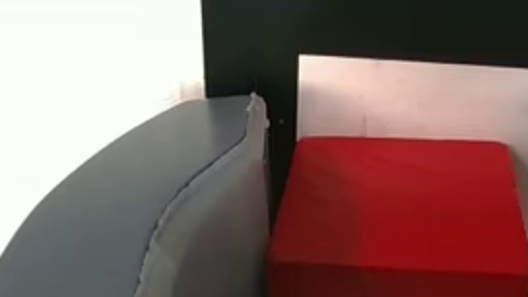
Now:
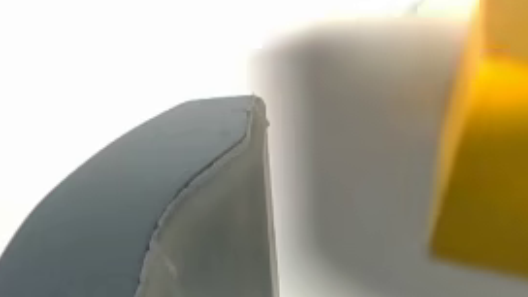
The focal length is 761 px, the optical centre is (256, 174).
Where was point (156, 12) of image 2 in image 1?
out of view
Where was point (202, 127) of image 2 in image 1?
moved
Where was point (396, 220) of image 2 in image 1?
out of view
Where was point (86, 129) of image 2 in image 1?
out of view
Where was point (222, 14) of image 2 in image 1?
out of view
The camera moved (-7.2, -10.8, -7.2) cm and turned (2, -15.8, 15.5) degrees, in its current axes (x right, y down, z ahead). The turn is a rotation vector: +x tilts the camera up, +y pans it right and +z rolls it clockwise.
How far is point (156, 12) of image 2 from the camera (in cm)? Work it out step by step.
Match in image 1: out of view, so can't triangulate
Estimated depth ≈ 16.7 cm
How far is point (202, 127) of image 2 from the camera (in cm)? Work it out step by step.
Match in image 1: it moved, so can't triangulate
Estimated depth ≈ 11.0 cm
